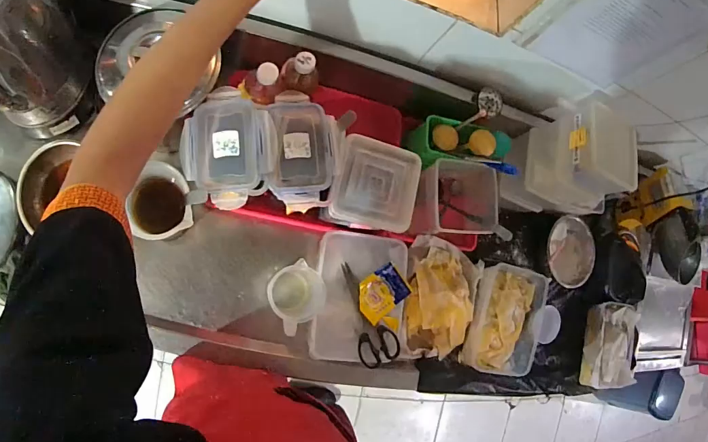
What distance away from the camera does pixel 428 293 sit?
827 millimetres

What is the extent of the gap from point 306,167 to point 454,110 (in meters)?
0.343

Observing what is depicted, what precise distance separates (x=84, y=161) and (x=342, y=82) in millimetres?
563

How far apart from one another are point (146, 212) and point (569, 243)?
97.1 centimetres

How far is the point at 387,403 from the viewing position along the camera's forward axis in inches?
65.26

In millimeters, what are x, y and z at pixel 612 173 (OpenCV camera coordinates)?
(457, -69, 635)

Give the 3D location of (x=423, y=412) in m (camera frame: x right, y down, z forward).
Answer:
(0.311, 0.864, 1.725)

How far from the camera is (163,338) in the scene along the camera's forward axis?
68.7 centimetres

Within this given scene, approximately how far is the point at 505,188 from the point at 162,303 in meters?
0.714

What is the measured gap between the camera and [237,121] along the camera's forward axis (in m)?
0.601

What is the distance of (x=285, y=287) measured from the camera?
2.472 ft

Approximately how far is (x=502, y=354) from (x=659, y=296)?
705mm

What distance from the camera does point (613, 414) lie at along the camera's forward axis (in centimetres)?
216.5

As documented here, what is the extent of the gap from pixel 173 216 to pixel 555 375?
0.957 meters

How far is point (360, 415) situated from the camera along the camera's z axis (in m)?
1.637

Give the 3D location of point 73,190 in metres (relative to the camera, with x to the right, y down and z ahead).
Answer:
(-0.218, -0.017, 0.274)

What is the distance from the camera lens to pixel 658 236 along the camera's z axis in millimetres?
883

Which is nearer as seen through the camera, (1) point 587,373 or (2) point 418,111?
(2) point 418,111

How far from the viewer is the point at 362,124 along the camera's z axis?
79.2 centimetres
